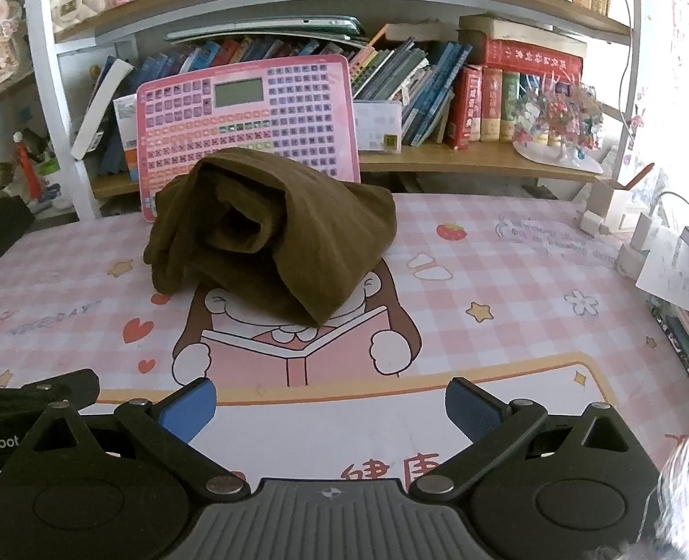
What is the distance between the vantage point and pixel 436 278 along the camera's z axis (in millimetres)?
346

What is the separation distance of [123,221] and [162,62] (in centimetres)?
25.7

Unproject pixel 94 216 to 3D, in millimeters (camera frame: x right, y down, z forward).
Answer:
(-410, -111, 484)

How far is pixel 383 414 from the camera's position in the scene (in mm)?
230

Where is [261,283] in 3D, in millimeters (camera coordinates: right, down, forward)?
(-71, 3, 302)

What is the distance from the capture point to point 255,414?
9.10 inches

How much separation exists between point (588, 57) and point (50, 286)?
0.911m

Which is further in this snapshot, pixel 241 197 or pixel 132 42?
pixel 132 42

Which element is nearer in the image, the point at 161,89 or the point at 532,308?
the point at 532,308

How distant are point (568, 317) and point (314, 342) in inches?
9.55

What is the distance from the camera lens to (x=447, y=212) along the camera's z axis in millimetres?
450

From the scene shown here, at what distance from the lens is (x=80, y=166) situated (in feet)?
1.424

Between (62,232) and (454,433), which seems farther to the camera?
(62,232)

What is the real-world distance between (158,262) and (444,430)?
27.8 centimetres

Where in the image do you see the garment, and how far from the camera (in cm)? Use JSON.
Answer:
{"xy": [276, 230], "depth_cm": 24.5}

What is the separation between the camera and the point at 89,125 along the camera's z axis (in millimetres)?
390

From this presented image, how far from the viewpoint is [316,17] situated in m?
0.366

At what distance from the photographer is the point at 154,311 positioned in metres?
0.313
